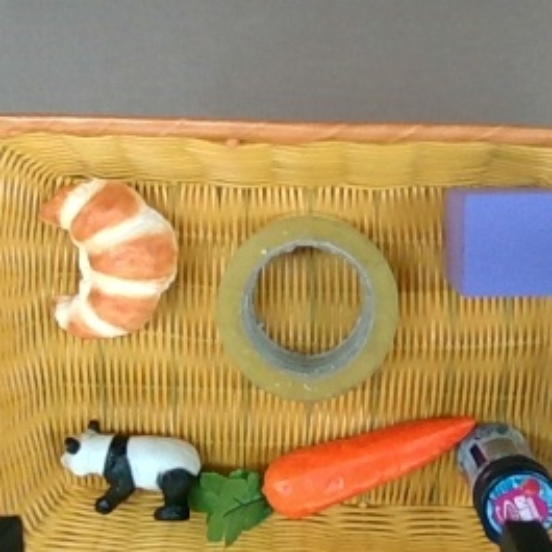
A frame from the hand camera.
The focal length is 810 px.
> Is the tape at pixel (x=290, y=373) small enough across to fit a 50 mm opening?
No
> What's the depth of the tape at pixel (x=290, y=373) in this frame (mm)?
~493 mm
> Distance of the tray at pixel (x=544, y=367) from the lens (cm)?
~53.5 cm
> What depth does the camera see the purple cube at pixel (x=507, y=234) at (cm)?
~46.7 cm
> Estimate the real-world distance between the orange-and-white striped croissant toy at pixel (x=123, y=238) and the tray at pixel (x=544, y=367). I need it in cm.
~28.4 cm
